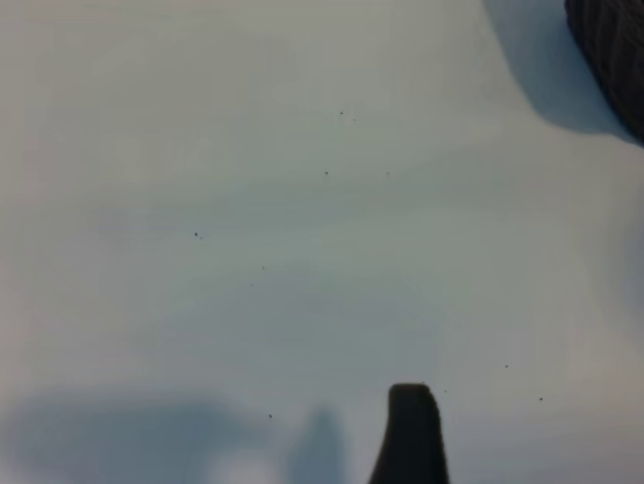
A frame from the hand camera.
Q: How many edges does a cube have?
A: Twelve edges.
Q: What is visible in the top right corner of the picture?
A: It is part of a dark object with a textured, woven-looking surface.
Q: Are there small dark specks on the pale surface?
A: Yes, several small dark specks are scattered across the surface.
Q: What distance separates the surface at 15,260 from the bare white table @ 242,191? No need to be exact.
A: 11 centimetres.
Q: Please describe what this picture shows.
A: The picture shows a pale, mostly bare surface with scattered dark specks and soft shadows, a dark textured object partly visible at the upper right, and a dark gripper finger at the bottom edge.
